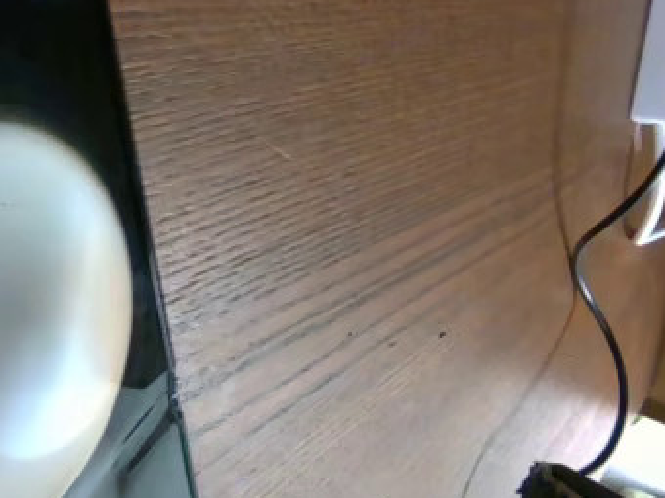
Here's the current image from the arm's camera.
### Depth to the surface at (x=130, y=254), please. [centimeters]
10.6 cm

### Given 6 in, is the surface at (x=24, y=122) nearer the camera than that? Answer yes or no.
yes

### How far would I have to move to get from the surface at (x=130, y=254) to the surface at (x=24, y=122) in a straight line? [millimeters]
30 mm

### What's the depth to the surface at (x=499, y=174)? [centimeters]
25.6 cm

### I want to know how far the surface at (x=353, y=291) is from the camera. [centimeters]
18.7 cm

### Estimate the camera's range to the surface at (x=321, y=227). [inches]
6.5 in

